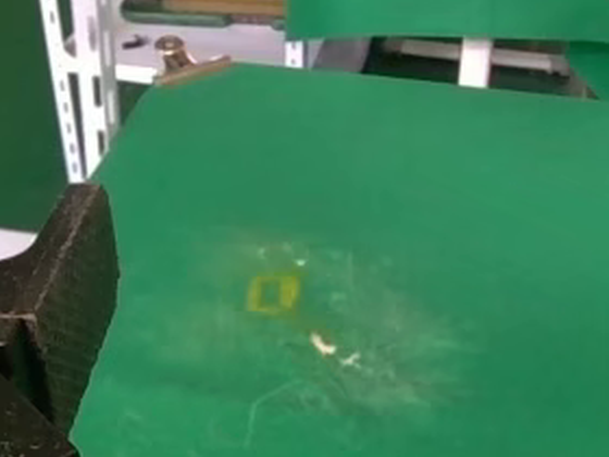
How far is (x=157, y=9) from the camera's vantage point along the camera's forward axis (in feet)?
5.623

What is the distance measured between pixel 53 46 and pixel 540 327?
1296 millimetres

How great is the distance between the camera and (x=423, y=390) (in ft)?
1.737

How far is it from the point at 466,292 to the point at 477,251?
4.3 centimetres

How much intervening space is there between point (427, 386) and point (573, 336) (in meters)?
0.100

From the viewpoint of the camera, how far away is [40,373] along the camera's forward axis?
0.414 feet

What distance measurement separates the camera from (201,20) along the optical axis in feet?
5.628

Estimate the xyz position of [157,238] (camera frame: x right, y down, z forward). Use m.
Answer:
(-0.094, 0.005, 0.623)

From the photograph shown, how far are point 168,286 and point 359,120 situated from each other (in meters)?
0.230

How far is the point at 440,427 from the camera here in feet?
1.674

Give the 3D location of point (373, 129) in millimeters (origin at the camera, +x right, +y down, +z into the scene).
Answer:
(54, -77, 728)

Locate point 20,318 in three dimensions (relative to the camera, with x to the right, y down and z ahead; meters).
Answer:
(-0.036, 0.011, 0.123)

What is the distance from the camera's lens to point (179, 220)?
0.636 meters

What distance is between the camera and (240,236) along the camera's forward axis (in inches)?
24.63

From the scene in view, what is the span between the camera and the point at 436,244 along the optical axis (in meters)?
0.627

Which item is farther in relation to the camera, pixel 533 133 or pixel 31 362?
pixel 533 133

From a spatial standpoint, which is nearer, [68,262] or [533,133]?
[68,262]

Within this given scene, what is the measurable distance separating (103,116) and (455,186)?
274mm

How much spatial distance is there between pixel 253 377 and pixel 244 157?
0.688ft

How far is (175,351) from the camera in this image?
0.548 m
